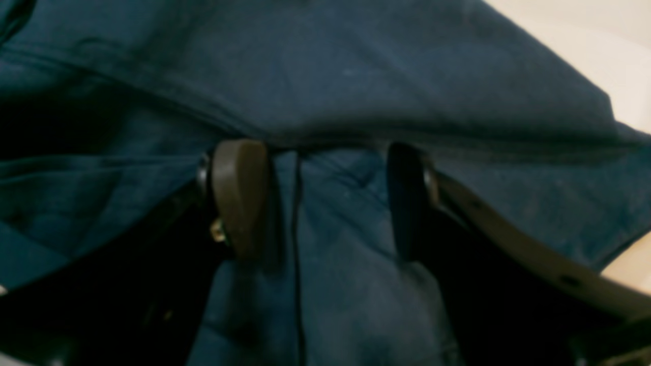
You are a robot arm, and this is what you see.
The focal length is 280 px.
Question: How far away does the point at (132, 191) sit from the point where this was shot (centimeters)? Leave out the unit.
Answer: 10.1

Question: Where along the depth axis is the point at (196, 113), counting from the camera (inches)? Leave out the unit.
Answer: 3.9

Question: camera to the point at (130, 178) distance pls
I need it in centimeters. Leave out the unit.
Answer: 10.1

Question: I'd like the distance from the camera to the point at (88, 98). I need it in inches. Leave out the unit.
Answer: 3.7

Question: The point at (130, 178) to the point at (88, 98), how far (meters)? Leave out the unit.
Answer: 0.030

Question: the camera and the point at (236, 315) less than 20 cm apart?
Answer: yes

